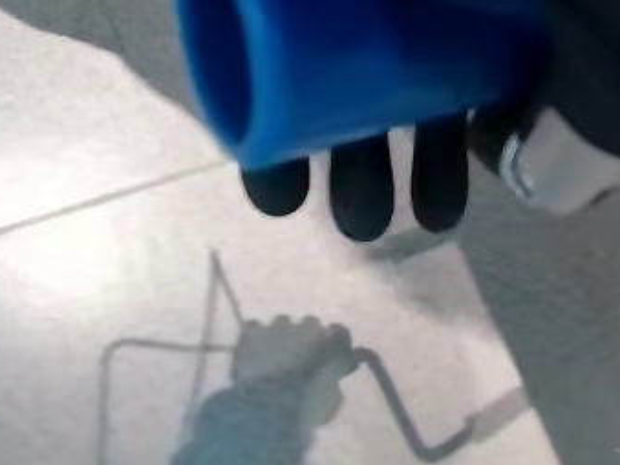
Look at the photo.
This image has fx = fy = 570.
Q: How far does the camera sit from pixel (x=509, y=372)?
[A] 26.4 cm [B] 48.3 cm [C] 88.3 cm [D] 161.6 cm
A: [B] 48.3 cm
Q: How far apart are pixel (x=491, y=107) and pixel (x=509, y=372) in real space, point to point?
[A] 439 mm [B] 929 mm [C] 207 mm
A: [A] 439 mm
